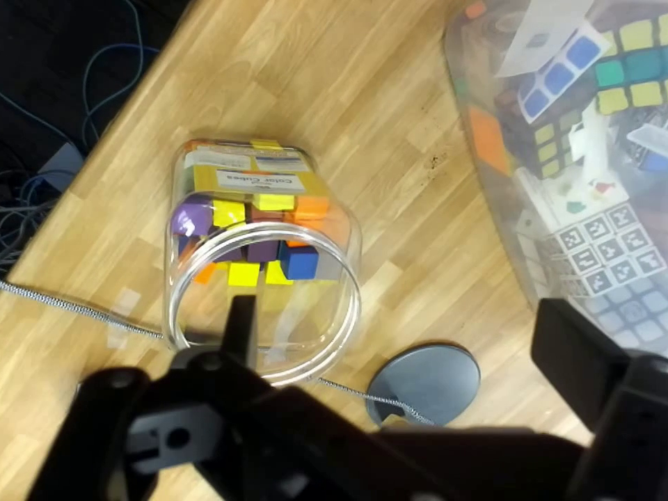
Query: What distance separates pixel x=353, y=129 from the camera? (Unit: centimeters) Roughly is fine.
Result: 45 cm, roughly.
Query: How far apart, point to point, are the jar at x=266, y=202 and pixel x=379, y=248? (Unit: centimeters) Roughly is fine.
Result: 22 cm
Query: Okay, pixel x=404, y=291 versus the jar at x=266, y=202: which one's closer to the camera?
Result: Closer: the jar at x=266, y=202
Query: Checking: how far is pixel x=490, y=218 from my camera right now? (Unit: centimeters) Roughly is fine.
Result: Estimated at 54 cm.
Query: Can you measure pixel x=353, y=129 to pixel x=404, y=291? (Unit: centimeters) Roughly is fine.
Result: approx 20 cm
